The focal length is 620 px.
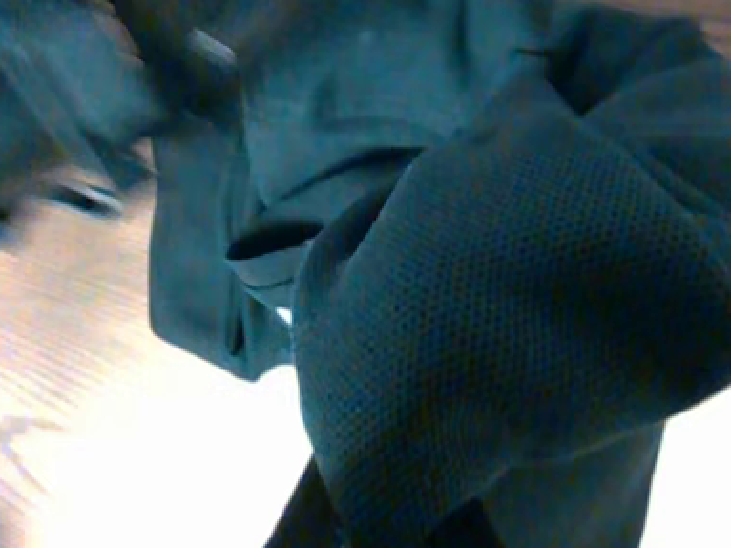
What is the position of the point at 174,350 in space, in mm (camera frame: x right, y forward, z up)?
(-105, 347, -42)

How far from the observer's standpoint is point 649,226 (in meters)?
0.09

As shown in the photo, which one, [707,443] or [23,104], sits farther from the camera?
[707,443]

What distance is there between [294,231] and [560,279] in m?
0.20

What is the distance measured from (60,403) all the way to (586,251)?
1.302ft

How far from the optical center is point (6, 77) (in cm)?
14.9

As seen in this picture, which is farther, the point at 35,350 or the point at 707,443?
the point at 35,350

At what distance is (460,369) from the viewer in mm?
83

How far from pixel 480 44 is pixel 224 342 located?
188mm

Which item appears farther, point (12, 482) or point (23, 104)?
point (12, 482)

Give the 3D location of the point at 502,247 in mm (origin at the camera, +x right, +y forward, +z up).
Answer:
(19, 86, 4)

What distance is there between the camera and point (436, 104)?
9.22 inches

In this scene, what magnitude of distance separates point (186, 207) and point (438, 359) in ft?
0.82

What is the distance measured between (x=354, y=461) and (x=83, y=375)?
1.165 feet

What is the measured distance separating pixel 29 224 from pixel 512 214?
362 millimetres

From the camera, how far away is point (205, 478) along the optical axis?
1.183 ft

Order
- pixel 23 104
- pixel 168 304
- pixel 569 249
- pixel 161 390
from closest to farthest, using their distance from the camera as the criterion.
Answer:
pixel 569 249
pixel 23 104
pixel 168 304
pixel 161 390

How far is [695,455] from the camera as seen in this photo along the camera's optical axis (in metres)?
0.24

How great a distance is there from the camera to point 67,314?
14.90 inches

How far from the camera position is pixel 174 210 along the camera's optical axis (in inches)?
12.26

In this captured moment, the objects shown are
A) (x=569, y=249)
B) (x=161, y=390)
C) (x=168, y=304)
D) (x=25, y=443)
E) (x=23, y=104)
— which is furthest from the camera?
(x=25, y=443)

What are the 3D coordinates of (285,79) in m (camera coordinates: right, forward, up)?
(-0.033, 0.253, 0.080)

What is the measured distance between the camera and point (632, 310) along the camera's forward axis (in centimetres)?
9.0
